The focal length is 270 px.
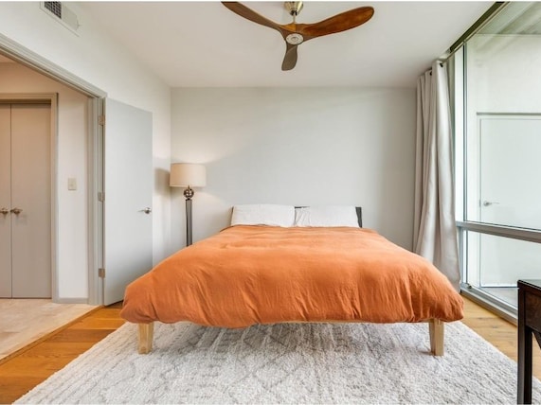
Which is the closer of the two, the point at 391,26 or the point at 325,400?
the point at 325,400

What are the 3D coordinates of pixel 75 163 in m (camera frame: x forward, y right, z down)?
(2.64, -1.86, -0.38)

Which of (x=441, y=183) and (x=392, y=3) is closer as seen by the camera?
(x=392, y=3)

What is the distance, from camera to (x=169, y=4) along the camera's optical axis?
2126 millimetres

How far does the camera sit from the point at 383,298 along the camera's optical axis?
58.6 inches

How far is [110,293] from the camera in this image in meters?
2.59

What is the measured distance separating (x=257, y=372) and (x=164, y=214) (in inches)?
103

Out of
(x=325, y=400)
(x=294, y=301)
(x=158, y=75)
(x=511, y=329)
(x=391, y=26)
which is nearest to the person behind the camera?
(x=325, y=400)

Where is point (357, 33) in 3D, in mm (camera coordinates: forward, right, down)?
(2409, 795, -1537)

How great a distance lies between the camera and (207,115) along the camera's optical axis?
3.74m

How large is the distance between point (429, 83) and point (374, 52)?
85 centimetres

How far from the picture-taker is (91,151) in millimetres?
2576

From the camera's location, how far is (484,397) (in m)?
1.26

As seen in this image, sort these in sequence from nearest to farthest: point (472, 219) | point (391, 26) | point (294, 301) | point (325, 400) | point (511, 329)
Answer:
point (325, 400) → point (294, 301) → point (511, 329) → point (391, 26) → point (472, 219)

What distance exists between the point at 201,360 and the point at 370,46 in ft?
9.97

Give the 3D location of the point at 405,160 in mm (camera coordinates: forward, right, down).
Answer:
(3548, 1831, -568)

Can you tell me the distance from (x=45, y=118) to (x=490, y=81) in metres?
4.43

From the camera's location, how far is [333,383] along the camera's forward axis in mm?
1385

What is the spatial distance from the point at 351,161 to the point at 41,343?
3510mm

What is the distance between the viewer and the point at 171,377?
1483 mm

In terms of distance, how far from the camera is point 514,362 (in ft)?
4.96

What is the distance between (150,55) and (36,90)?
112cm
